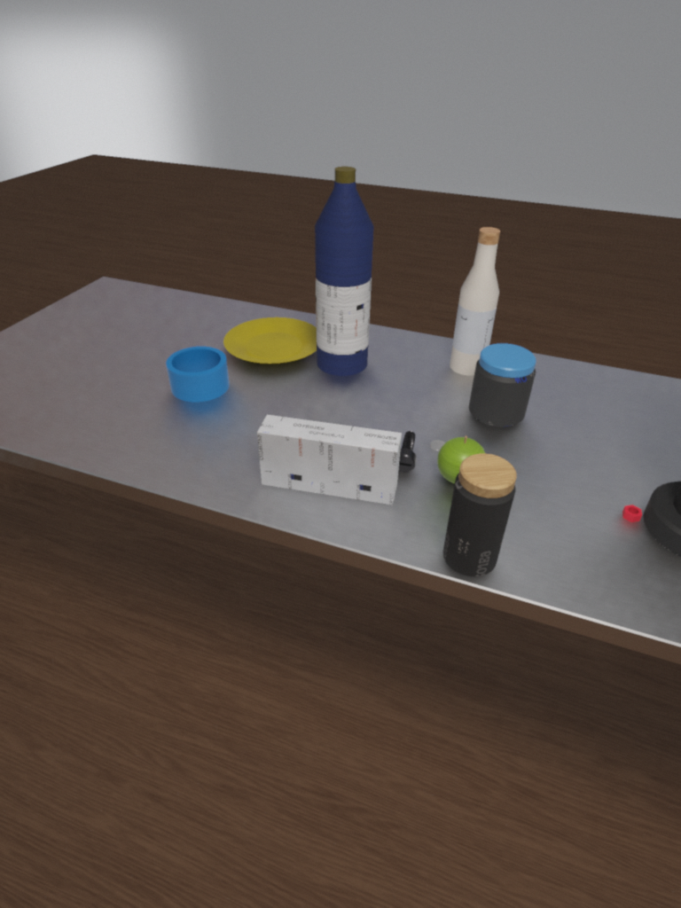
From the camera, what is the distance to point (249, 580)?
1.674m

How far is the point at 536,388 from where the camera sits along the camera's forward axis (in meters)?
0.963

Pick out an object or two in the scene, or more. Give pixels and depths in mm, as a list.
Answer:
- jar (479, 514): 587 mm

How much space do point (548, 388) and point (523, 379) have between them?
16.1cm

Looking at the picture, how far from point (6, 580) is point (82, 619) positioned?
28.8 centimetres

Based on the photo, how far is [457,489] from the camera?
1.957 ft

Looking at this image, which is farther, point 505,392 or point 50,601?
point 50,601

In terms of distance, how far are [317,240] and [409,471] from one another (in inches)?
14.75

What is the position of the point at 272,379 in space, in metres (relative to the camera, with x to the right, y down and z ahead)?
(-0.113, -0.123, 0.975)

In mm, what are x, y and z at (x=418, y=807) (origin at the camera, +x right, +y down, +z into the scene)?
(162, 730, 1213)

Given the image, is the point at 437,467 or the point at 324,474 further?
the point at 437,467

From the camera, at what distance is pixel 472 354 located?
968 millimetres

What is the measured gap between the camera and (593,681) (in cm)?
144.0

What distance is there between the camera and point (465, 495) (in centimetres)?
58.6

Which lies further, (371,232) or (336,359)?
(336,359)

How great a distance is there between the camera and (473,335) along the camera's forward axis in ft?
3.110

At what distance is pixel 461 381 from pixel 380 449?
1.133ft

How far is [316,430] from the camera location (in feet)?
2.355
